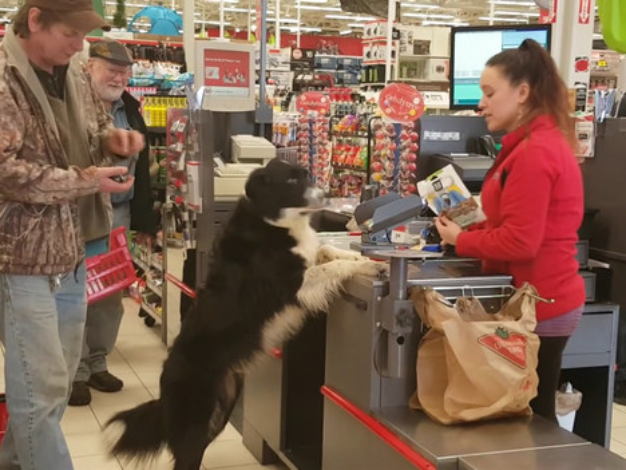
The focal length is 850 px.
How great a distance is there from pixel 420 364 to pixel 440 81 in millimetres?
10005

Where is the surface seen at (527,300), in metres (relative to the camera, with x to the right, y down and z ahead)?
(0.60, 0.18, 2.38)

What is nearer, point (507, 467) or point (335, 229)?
point (507, 467)

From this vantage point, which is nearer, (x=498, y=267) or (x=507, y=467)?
(x=507, y=467)

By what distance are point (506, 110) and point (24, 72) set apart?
140cm

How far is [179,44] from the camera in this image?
26.9 feet

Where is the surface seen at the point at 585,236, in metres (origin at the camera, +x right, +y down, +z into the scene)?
(1.38, 0.01, 4.28)

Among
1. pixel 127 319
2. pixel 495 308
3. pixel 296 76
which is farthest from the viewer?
pixel 296 76

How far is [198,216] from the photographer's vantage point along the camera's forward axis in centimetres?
476

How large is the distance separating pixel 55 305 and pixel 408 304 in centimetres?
108

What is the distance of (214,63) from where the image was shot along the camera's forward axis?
5.43 meters

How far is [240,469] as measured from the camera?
369 centimetres

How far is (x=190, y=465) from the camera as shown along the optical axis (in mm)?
2996

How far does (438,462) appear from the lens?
2.18m

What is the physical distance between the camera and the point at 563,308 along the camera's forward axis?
2480 mm

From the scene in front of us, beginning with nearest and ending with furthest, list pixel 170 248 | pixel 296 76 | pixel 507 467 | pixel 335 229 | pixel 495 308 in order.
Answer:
pixel 507 467 < pixel 495 308 < pixel 335 229 < pixel 170 248 < pixel 296 76

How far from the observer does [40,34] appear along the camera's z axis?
242 centimetres

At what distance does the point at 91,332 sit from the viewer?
15.2 ft

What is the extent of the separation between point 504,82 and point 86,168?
1.30 metres

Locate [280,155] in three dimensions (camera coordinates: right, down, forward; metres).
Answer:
(-0.21, -0.51, 5.43)

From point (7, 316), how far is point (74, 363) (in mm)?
370

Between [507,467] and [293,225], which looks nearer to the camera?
[507,467]

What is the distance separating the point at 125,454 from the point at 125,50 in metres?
2.43
